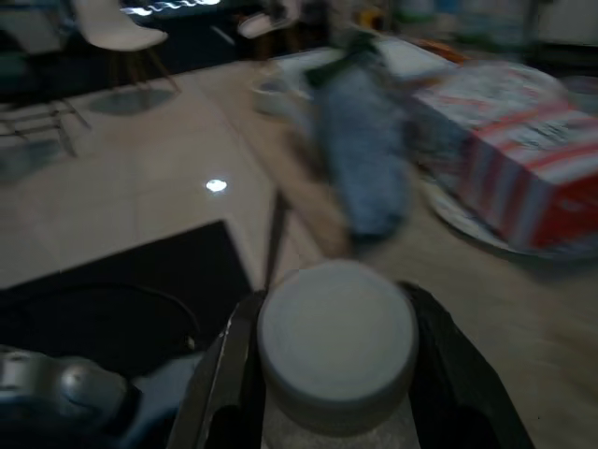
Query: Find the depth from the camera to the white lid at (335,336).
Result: ~7.7 cm
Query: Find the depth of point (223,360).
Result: ~7.0 cm
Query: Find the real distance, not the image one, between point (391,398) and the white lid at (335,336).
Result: ~1.6 cm
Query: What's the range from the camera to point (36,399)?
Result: ~31.9 cm
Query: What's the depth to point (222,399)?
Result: ~6.3 cm
